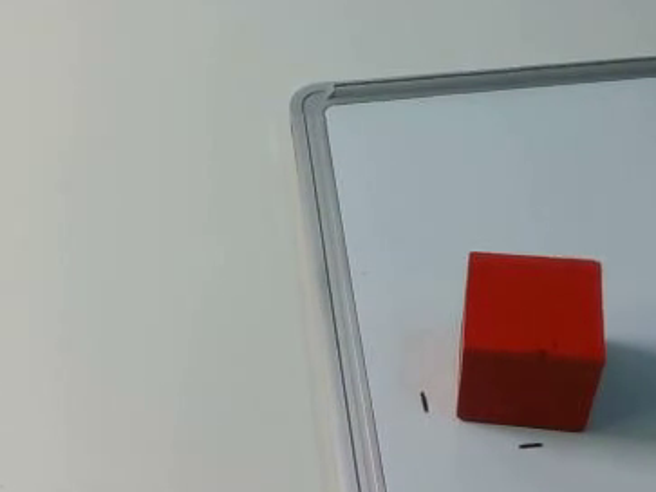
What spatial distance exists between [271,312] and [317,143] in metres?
0.112

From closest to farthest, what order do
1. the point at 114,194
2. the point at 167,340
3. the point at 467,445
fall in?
the point at 467,445 < the point at 167,340 < the point at 114,194

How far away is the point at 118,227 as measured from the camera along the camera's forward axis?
1.753 ft

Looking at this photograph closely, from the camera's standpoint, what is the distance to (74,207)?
543 millimetres

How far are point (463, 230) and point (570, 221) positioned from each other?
5.0cm

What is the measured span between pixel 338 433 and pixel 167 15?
1.011 feet

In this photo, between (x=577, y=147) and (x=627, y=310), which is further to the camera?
(x=577, y=147)

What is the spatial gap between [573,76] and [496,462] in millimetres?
247

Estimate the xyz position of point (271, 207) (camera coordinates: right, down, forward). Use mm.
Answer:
(-27, -19, 543)

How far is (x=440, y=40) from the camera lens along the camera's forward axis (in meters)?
0.635

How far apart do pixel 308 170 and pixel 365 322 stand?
0.102 meters

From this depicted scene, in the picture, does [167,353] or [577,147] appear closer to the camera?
[167,353]

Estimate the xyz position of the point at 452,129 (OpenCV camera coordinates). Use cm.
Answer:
(6.4, -6.0, 57.8)

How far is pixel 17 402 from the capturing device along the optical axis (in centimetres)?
46.3

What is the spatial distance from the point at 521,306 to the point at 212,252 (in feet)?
0.526

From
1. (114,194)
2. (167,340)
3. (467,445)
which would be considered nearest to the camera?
(467,445)

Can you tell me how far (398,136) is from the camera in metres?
0.574

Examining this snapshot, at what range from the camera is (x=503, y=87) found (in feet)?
1.969

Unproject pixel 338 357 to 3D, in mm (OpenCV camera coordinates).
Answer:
(5, 48, 479)

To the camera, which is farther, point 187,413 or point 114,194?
point 114,194

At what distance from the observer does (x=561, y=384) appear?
16.72 inches

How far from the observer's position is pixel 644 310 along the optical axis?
19.49 inches

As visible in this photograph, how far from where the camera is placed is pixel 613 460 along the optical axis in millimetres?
443
